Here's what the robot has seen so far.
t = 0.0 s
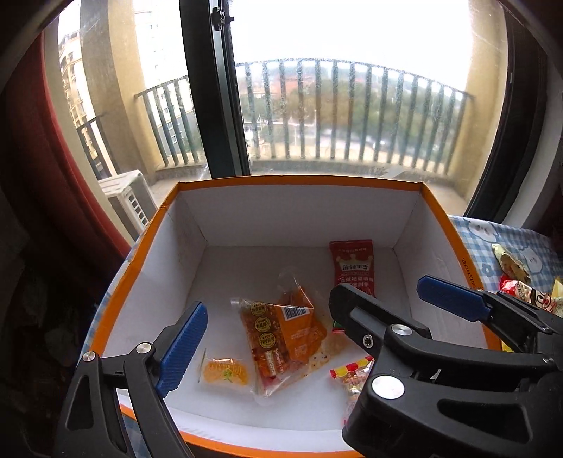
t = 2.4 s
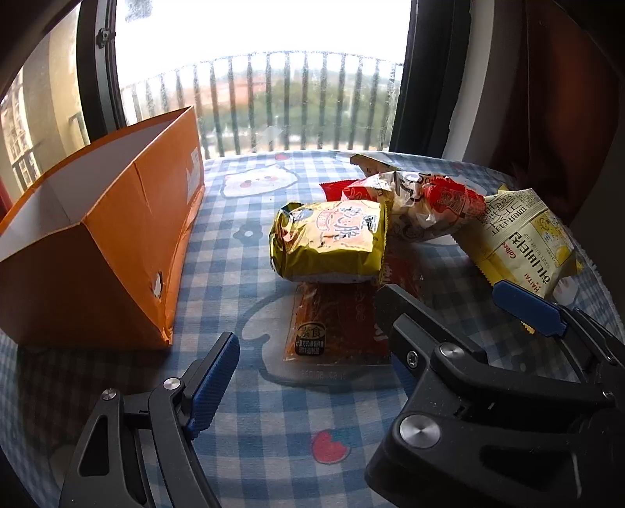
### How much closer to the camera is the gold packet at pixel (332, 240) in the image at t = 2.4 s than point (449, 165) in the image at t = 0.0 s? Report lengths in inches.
11.6 inches

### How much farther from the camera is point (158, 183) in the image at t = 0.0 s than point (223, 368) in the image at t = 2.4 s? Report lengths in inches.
73.0 inches

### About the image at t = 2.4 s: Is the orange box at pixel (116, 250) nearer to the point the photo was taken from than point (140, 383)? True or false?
True

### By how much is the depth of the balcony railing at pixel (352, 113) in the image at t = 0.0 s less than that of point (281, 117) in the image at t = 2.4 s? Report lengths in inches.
47.0 inches

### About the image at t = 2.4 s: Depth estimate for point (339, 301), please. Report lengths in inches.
6.2 inches

